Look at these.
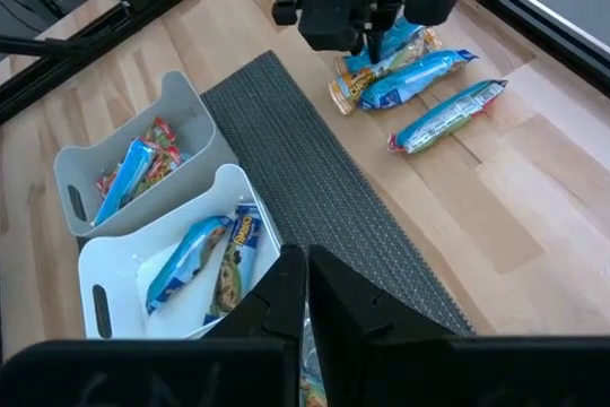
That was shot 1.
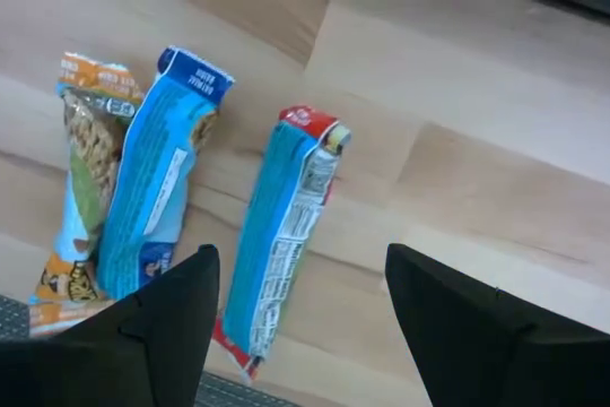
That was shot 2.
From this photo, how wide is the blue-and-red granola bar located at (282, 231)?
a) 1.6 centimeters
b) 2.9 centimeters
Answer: b) 2.9 centimeters
